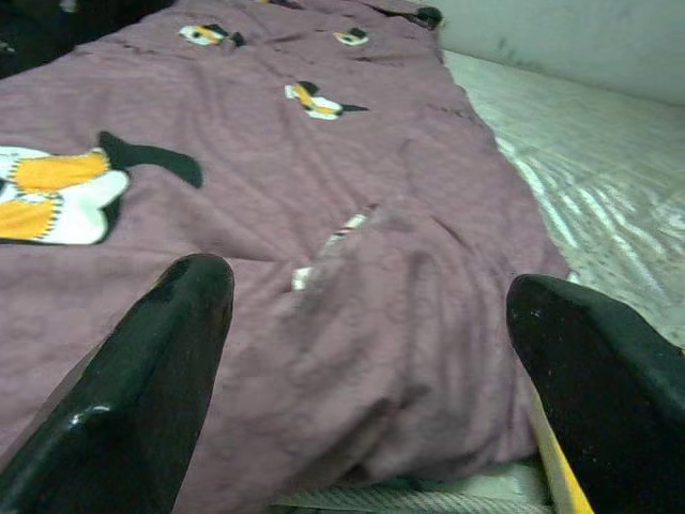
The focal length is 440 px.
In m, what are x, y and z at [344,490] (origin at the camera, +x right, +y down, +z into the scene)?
(-0.001, 0.115, 0.213)

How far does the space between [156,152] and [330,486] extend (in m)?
0.339

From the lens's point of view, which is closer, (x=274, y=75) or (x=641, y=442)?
(x=641, y=442)

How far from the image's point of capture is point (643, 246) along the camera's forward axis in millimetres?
529

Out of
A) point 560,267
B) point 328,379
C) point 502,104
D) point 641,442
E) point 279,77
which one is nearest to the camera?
point 641,442

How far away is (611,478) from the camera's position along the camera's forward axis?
6.6cm

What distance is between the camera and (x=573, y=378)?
0.249ft

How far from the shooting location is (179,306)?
0.073 m

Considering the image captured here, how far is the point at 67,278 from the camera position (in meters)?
0.232

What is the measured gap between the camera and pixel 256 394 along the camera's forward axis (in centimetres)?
16.3

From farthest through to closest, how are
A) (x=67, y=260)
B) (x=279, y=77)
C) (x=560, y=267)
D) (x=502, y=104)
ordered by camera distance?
1. (x=502, y=104)
2. (x=279, y=77)
3. (x=560, y=267)
4. (x=67, y=260)

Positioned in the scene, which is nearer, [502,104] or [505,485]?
[505,485]

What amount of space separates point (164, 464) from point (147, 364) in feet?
0.057

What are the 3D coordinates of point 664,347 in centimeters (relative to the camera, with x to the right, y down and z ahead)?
(4.8, 1.4, 6.5)

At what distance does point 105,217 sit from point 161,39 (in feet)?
1.805

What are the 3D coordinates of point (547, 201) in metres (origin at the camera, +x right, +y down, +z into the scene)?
(0.267, -0.072, 0.576)

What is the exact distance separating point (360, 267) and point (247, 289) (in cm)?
7.0

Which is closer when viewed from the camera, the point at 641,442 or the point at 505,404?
the point at 641,442

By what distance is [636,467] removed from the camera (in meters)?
0.061

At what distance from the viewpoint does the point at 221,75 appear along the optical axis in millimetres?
629

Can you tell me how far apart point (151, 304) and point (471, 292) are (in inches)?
8.68

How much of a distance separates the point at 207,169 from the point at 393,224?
0.235 meters

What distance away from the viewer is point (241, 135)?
19.03 inches
